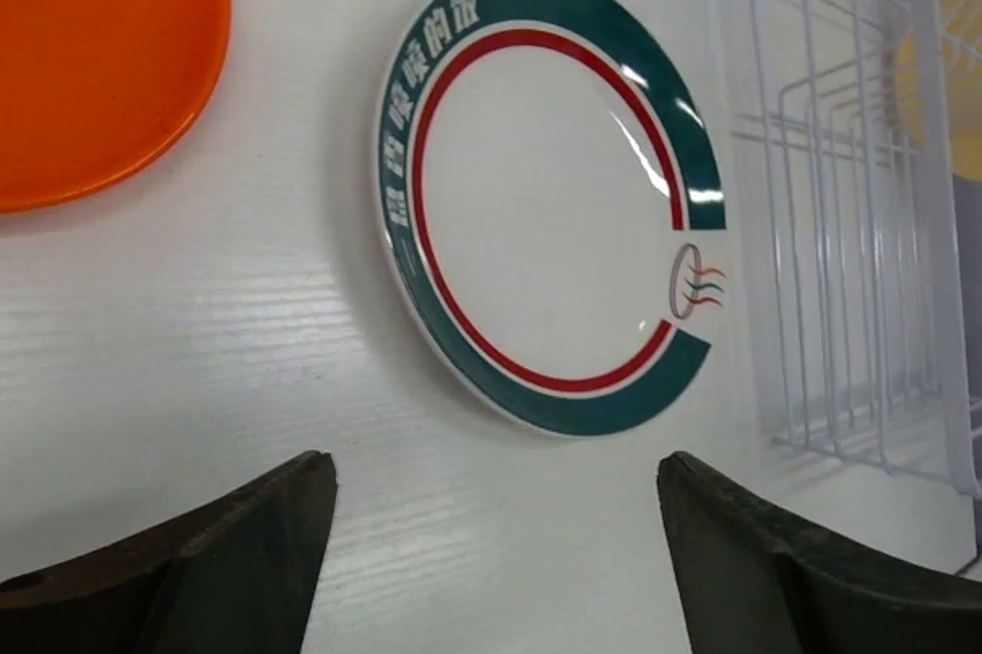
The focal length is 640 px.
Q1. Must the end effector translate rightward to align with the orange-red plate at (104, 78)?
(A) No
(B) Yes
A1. A

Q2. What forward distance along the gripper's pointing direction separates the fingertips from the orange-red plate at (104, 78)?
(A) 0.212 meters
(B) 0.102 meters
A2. B

